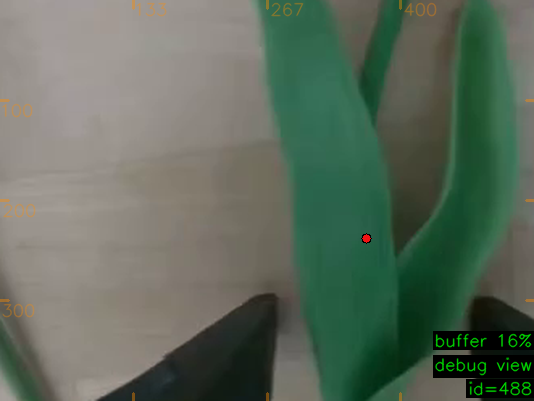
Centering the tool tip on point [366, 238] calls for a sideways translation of 0.004 m left.
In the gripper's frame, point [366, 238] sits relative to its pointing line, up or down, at 0.023 m up.
